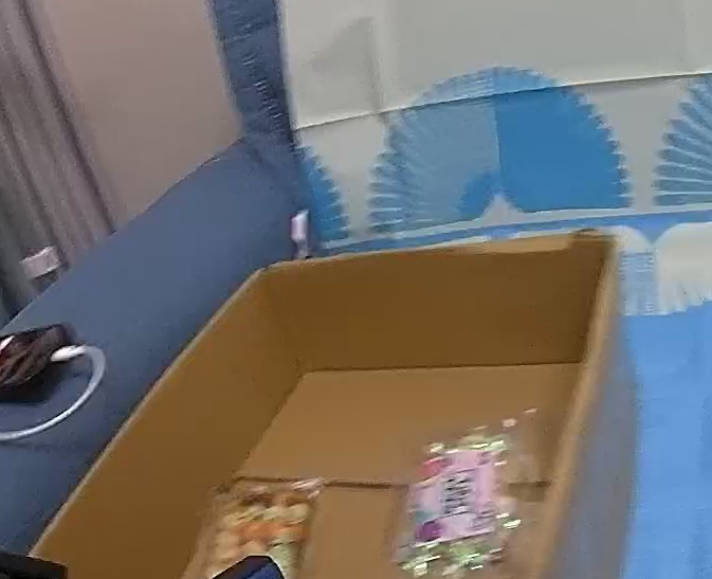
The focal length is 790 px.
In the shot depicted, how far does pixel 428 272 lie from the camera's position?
57.7 centimetres

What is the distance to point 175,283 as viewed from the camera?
673 millimetres

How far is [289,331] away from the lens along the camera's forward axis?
2.132 feet

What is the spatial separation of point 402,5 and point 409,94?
9.2 centimetres

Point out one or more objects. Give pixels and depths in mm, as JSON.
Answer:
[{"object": "open cardboard box", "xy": [594, 369], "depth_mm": 382}]

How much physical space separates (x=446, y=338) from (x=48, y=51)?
2.914ft

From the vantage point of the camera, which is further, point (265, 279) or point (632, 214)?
point (632, 214)

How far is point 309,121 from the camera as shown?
2.701 feet

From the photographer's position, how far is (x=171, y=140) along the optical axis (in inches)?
46.54

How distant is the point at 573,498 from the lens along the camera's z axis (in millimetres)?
324

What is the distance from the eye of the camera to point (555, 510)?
305mm

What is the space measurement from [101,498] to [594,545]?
0.932 feet

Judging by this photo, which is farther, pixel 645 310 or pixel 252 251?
pixel 252 251

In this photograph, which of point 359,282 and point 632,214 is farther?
point 632,214

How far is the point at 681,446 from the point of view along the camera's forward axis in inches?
19.09

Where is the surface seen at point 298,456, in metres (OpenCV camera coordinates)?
(-0.043, 0.119, 0.566)

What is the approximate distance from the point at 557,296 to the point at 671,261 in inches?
8.06

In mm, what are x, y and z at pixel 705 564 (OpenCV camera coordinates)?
(192, 154, 392)
